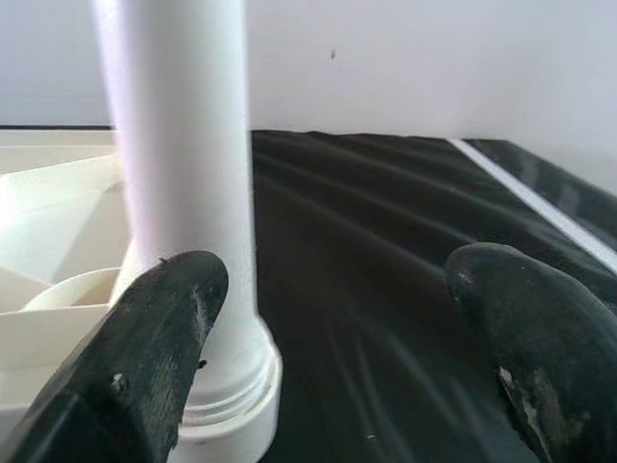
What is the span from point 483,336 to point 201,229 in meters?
0.082

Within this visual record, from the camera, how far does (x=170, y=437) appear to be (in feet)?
0.222

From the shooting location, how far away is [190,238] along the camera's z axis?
0.120 meters

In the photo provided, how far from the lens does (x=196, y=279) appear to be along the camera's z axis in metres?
0.083

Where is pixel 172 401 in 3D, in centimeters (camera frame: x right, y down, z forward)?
(-2.3, 2.9, 6.7)

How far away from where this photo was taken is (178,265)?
84 millimetres

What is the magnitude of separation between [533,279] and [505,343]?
0.52 inches

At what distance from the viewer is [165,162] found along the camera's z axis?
114mm

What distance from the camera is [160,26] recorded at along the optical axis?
0.332 ft

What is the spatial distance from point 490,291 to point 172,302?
0.062 metres

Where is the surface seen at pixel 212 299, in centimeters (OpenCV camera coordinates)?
(-2.1, 1.5, 8.9)

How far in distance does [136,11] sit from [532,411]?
4.84 inches

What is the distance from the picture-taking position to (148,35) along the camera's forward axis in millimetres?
102

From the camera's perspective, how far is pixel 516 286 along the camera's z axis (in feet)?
0.250

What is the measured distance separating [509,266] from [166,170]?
92 mm

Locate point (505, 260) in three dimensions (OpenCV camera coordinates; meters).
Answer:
(0.040, 0.006, 0.081)

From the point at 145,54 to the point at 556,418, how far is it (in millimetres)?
119

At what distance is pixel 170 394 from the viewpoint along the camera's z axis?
0.219ft

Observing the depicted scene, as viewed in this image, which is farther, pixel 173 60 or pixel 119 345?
pixel 173 60

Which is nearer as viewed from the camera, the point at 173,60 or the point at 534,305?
the point at 534,305
